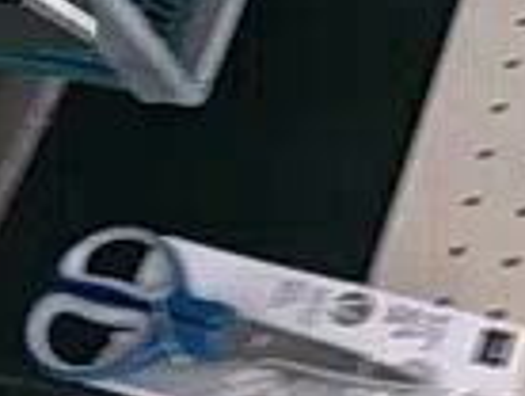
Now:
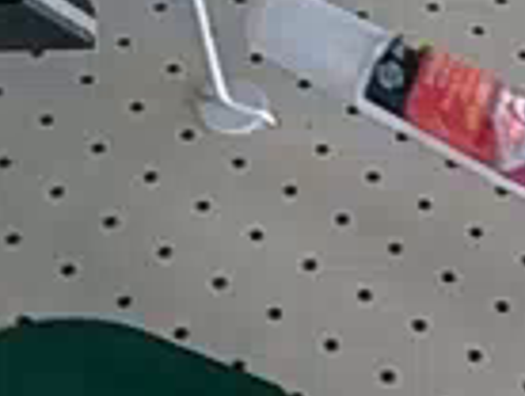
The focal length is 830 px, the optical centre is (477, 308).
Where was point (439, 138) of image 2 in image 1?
out of view
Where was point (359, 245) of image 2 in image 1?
out of view
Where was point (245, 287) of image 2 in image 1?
out of view
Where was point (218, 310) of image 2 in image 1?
out of view
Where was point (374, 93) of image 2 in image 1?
out of view
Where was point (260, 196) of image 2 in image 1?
out of view
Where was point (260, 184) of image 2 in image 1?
out of view
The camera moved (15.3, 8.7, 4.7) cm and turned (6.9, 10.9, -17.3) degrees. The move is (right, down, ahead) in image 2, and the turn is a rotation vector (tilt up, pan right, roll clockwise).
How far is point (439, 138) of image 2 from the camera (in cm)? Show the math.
Same point in image 1: out of view, so can't triangulate
Estimated depth: about 31.8 cm
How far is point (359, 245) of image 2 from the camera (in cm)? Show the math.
Same point in image 1: out of view, so can't triangulate
Estimated depth: about 39.2 cm
